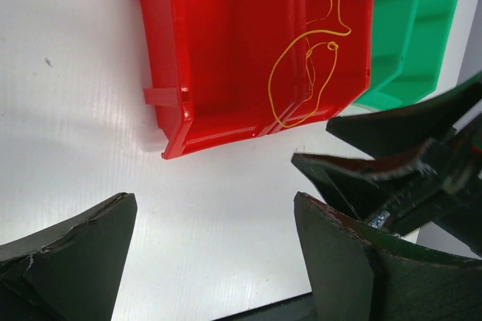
Are my jaws positioned on the left of the smaller green plastic bin @ column 410, row 21? (yes/no) -> yes
Is the Euclidean distance from the gripper fingertips to the red plastic tray @ column 217, row 40 greater than 50 cm? (yes/no) -> no
